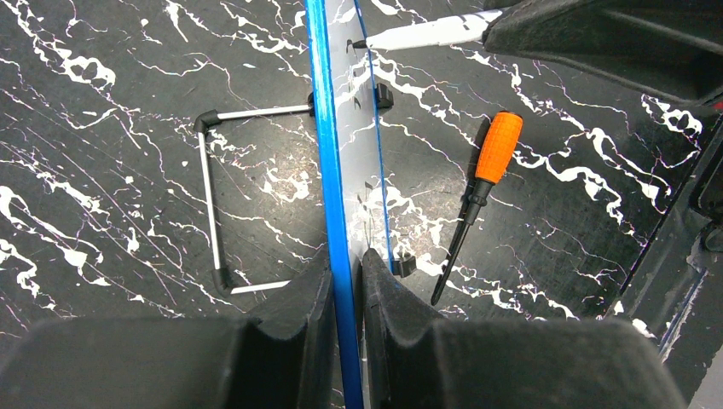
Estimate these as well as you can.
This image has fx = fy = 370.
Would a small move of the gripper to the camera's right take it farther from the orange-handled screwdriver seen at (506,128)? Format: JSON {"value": "no"}
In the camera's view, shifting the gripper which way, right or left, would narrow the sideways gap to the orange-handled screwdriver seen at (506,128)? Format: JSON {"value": "right"}
